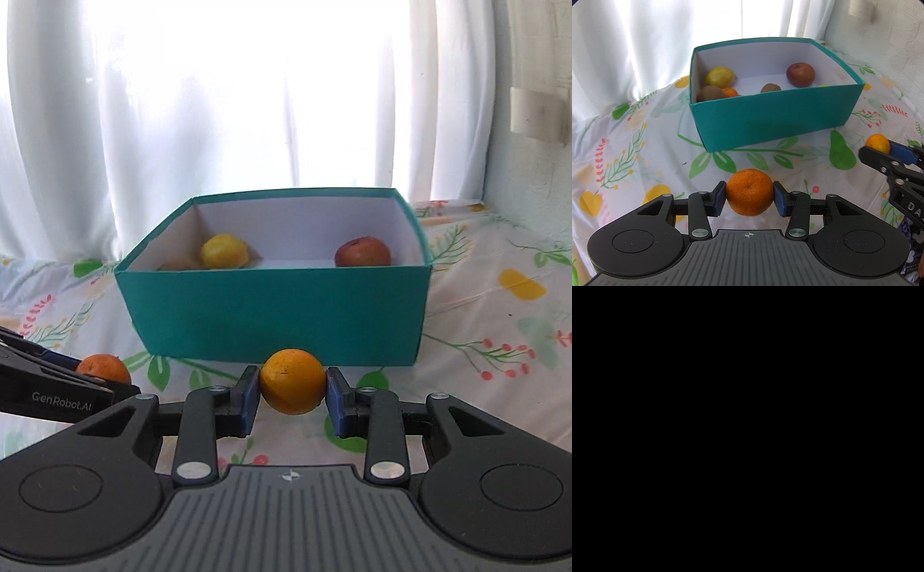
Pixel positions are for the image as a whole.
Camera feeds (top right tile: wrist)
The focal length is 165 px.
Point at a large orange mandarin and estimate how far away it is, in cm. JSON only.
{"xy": [749, 192], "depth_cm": 12.2}
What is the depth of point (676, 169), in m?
0.251
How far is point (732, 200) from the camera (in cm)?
12.5
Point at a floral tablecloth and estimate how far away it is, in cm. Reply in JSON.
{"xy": [627, 141], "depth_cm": 28.8}
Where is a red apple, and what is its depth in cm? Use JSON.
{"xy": [801, 74], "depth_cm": 32.9}
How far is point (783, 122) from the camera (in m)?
0.243
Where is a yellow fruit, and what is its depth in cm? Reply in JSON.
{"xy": [720, 76], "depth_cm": 32.1}
